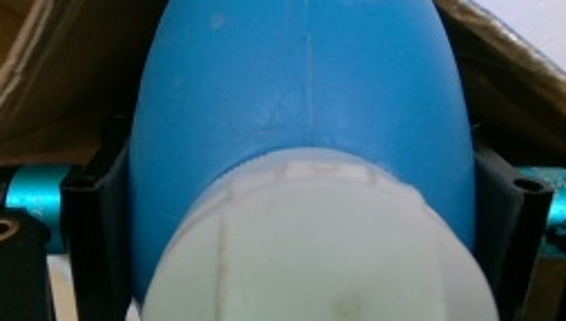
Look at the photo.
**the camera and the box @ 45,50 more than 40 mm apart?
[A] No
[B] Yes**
B

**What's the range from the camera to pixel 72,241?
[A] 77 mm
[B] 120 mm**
A

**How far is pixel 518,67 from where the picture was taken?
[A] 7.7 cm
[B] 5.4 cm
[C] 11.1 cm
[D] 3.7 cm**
C

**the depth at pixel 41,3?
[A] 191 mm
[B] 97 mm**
B

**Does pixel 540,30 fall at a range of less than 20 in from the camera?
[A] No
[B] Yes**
B

